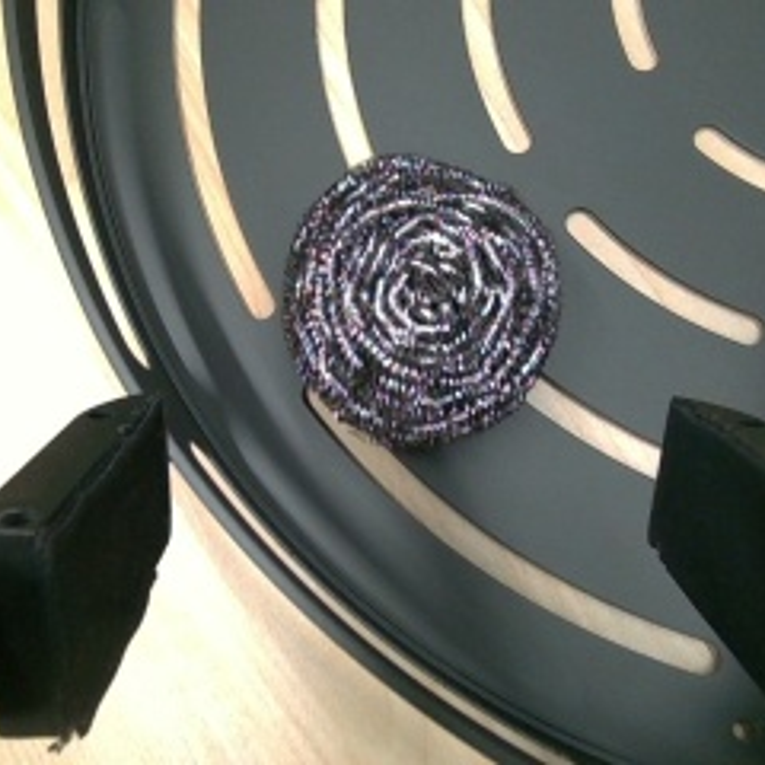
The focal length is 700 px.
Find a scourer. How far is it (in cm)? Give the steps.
Location: (422, 320)
Endpoints: (292, 250), (544, 358)
Size in pixels = sqrt((544 - 292)**2 + (358 - 250)**2) = 274 px
Physical size ~ 5.8 cm
Depth = focal length * physical size / size in pixels = 700 * 5.8 / 274 = 14.8 cm
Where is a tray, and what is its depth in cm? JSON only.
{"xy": [690, 145], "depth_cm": 18.1}
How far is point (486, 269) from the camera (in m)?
0.141
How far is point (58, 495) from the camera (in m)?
0.071
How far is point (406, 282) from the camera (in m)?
0.142
